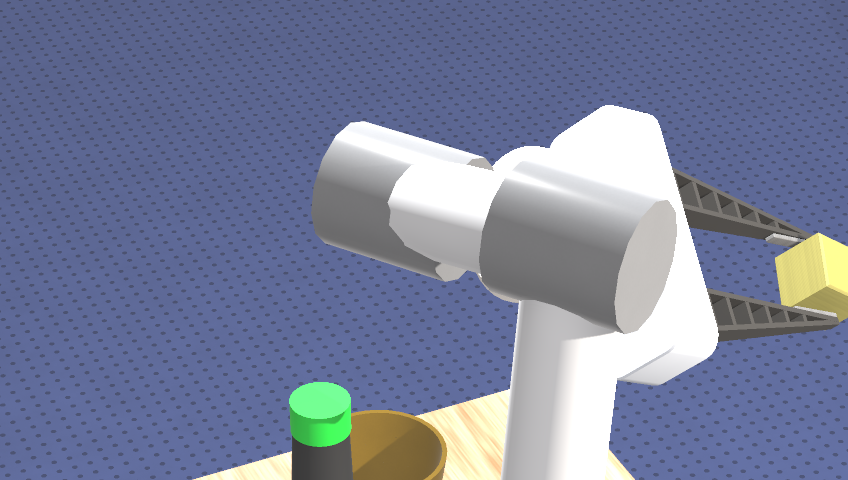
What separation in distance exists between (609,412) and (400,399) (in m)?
1.990

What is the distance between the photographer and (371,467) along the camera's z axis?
5.912ft

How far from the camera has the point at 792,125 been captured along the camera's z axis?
3622 millimetres

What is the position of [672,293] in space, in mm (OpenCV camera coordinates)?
(110, 24, 1305)

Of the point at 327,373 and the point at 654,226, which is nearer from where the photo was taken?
the point at 654,226

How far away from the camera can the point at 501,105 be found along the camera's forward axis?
3665mm

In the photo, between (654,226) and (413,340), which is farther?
(413,340)

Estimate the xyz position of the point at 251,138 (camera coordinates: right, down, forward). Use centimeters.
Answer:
(-21.1, -12.4, 360.2)

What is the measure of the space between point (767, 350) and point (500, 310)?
0.990 ft

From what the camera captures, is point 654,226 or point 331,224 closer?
point 654,226

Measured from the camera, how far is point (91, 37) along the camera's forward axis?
3.811 metres

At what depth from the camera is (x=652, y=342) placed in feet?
4.292

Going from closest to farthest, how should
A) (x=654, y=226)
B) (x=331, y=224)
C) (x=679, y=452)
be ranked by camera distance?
1. (x=654, y=226)
2. (x=331, y=224)
3. (x=679, y=452)

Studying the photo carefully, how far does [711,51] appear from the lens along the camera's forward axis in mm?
3775

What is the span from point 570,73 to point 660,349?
2441mm

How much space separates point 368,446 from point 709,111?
6.289ft

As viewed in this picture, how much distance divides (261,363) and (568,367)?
81.84 inches

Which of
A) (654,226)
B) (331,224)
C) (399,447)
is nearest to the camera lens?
(654,226)

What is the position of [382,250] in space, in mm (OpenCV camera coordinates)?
(-17, 4, 1230)

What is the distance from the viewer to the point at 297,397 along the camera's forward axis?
4.716 feet

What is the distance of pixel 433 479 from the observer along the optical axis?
173.5cm

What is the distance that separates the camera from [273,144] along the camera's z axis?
3.590m

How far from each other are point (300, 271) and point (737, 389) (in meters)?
0.531
